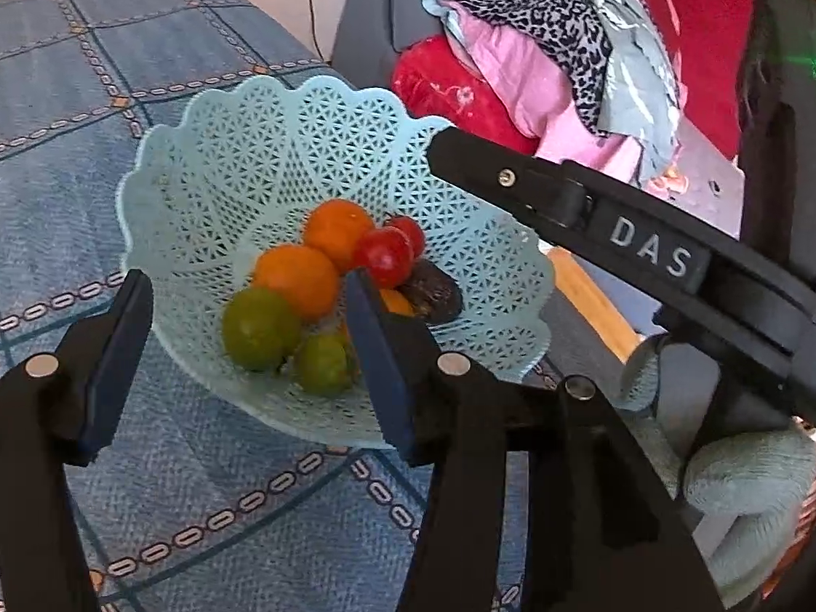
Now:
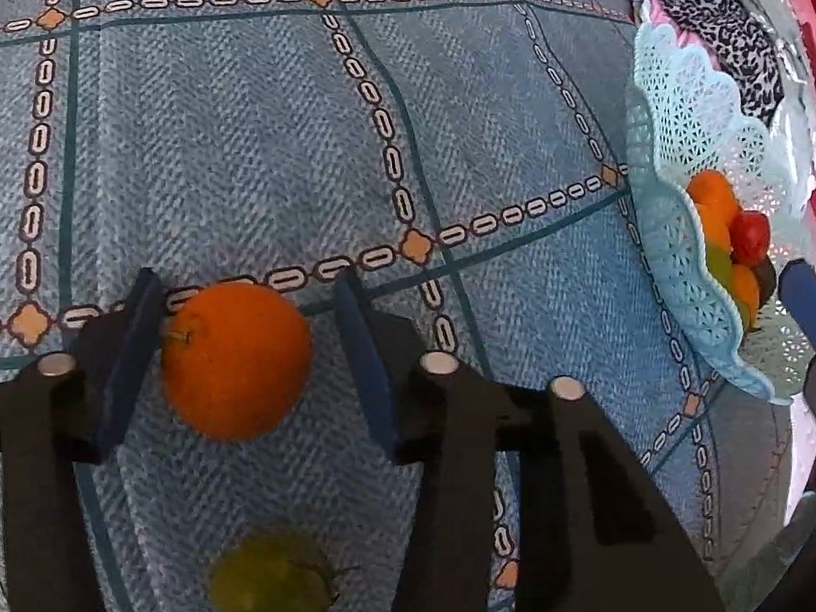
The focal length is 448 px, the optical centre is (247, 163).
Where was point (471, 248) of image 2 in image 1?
[22, 331]
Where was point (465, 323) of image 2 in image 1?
hidden
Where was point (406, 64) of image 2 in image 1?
[1, 201]
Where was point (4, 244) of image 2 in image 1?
out of view
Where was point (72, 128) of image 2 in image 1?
out of view
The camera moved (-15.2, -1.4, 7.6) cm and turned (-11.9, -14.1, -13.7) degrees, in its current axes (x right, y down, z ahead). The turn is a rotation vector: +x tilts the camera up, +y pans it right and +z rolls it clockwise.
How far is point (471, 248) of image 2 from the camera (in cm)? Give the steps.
Same point in image 1: (22, 331)
Lens distortion: too large to triangulate
Depth ≈ 14.5 cm
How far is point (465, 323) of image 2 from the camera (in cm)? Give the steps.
Same point in image 1: hidden, so can't triangulate
Depth ≈ 13.0 cm
